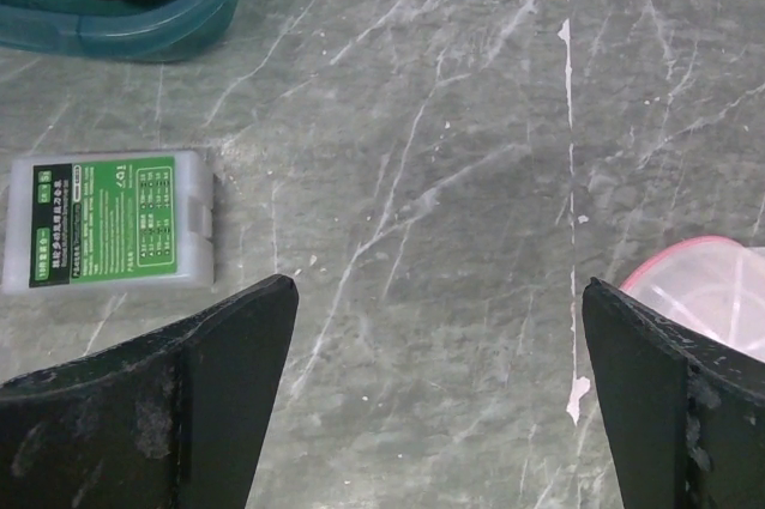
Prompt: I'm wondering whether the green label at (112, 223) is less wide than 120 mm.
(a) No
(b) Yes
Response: b

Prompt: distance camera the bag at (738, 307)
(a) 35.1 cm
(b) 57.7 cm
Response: a

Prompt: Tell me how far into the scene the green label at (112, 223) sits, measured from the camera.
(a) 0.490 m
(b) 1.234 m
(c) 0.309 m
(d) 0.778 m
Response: c

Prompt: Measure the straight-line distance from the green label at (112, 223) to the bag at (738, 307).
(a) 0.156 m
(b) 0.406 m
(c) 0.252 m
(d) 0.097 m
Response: b

